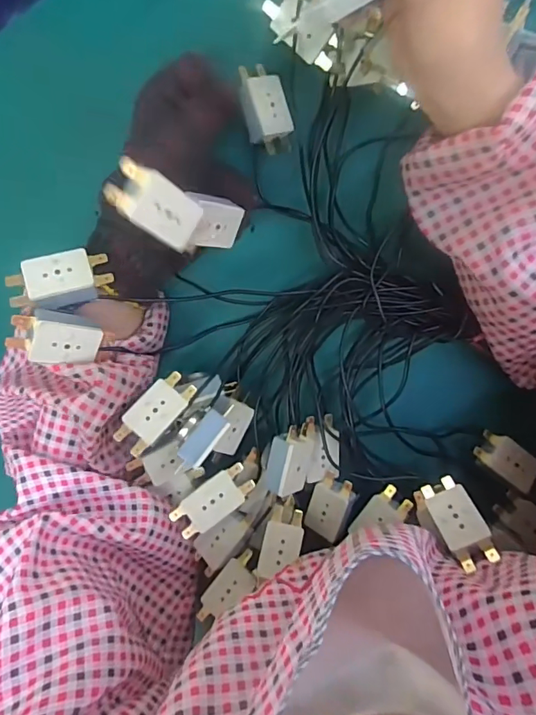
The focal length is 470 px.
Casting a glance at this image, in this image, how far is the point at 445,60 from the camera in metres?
0.24

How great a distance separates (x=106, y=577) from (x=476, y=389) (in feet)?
0.99

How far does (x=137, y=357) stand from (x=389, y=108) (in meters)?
0.25

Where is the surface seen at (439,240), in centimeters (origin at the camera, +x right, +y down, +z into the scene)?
(10.4, -7.1, 28.6)

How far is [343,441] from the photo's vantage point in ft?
1.15

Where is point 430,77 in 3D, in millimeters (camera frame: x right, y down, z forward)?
(85, -146, 245)

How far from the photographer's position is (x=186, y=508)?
327mm

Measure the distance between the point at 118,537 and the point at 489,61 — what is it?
0.35 m

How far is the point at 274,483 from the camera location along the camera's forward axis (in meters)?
0.32

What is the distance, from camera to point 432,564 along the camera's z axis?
0.911ft

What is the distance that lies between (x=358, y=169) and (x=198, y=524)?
279 mm

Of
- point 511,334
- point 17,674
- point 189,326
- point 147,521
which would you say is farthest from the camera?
point 189,326

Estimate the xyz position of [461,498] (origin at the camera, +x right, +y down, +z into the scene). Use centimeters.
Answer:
(12.6, 9.2, 30.5)

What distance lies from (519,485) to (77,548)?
1.027ft

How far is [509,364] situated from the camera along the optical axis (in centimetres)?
31.9

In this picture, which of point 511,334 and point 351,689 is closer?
point 351,689

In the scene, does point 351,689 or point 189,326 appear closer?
point 351,689

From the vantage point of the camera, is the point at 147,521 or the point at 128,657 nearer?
the point at 128,657

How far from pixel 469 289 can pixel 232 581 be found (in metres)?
0.26

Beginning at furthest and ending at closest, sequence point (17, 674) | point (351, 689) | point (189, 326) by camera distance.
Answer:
point (189, 326) > point (17, 674) > point (351, 689)

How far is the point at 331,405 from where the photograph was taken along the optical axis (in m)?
0.36

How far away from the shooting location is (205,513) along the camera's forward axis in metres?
0.33

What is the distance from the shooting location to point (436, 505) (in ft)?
1.02
